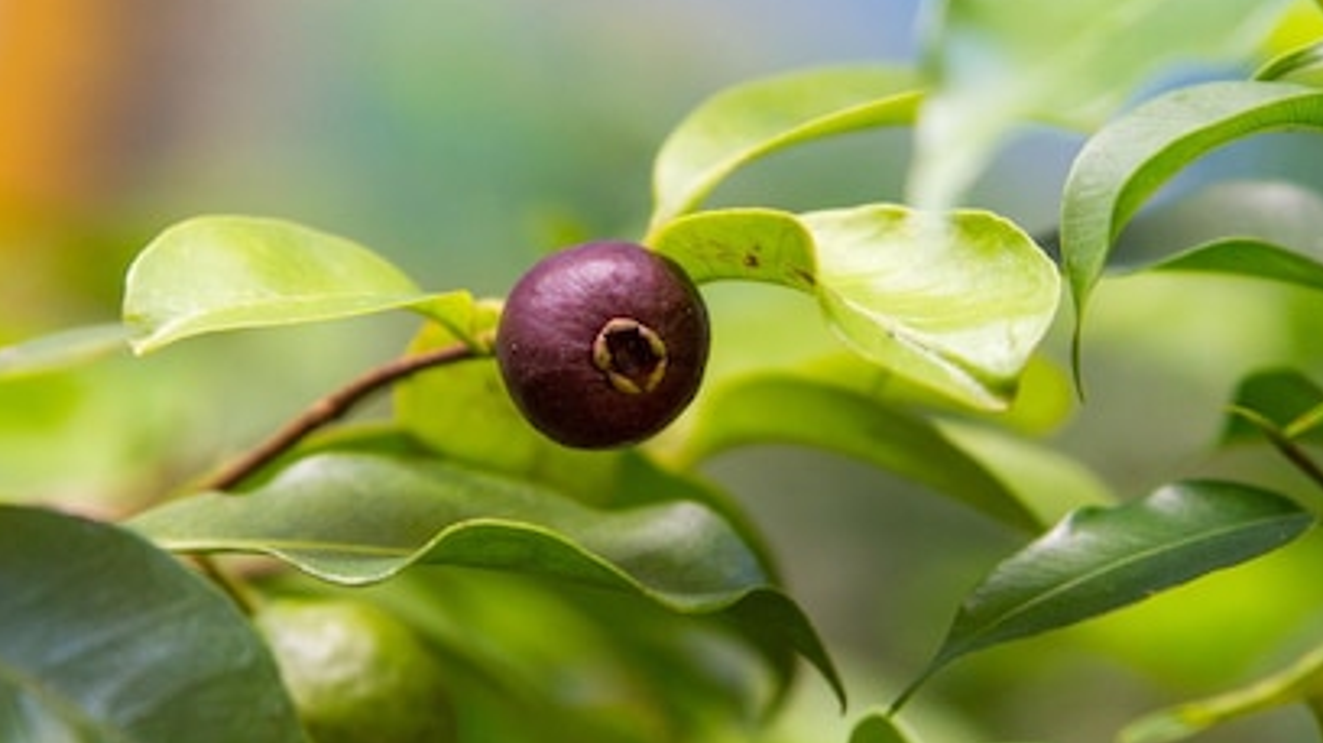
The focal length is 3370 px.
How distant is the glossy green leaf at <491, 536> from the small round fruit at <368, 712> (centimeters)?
~4.2 centimeters
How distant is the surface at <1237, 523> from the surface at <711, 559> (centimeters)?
~4.9 centimeters
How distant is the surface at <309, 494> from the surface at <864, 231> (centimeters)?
~6.2 centimeters
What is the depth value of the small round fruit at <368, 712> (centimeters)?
~33.6 centimeters
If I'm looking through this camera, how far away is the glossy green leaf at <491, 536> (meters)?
~0.301 meters
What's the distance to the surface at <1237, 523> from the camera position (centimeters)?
~31.3 centimeters
